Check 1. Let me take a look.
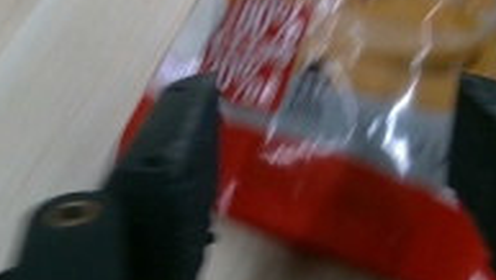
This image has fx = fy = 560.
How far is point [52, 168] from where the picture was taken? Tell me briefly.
Depth: 14.2 centimeters.

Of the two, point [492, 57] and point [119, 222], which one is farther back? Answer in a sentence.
It would be point [492, 57].

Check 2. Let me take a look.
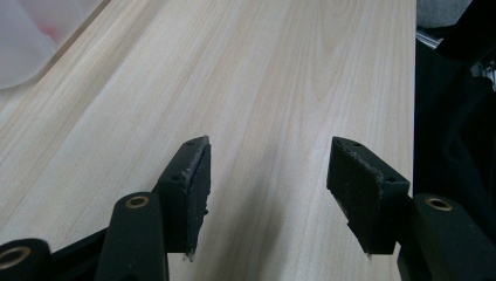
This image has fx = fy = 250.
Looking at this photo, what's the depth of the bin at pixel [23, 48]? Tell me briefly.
About 11.4 centimeters.

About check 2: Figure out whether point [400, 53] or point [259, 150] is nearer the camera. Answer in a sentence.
Point [259, 150] is the nearer one.

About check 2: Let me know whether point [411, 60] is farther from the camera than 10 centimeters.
Yes

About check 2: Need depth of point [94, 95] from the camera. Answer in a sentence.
Its depth is about 13.6 centimeters.

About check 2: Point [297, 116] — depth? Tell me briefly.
Estimated at 15.7 centimeters.

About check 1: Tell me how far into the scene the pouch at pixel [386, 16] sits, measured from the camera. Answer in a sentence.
Its depth is about 13.4 centimeters.

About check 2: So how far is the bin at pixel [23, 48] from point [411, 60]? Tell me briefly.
Roughly 24.2 centimeters in a straight line.

